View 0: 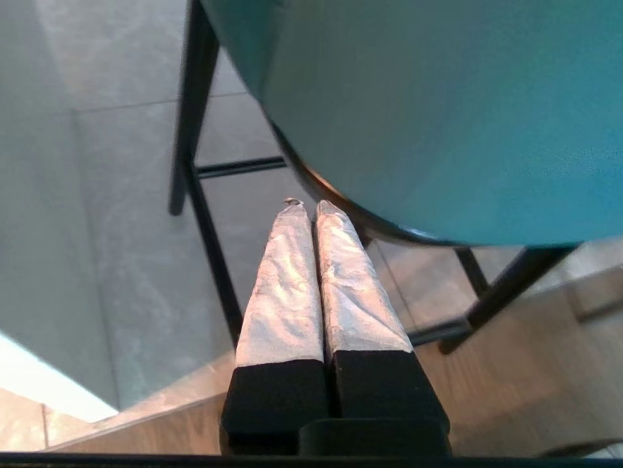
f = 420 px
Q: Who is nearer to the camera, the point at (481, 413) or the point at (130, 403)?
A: point at (130, 403)
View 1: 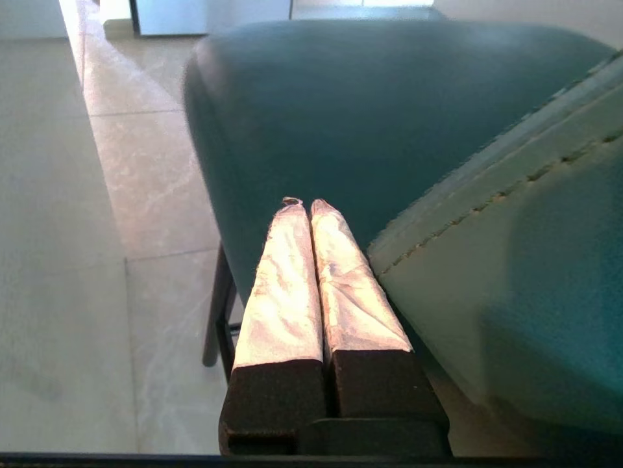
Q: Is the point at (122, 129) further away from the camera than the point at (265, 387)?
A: Yes
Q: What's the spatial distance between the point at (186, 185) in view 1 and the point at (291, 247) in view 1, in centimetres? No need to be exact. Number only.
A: 106
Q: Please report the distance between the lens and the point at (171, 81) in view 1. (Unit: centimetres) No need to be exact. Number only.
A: 145
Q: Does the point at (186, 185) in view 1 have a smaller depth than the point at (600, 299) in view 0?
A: No
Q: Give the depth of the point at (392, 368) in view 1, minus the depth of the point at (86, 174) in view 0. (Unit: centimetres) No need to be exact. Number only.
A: -68
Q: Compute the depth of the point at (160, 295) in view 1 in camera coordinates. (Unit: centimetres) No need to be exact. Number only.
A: 86
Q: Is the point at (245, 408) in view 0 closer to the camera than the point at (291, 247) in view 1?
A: Yes
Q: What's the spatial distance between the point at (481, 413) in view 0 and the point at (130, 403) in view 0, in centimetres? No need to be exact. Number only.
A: 58
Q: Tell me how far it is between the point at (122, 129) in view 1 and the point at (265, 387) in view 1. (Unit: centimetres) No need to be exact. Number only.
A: 132
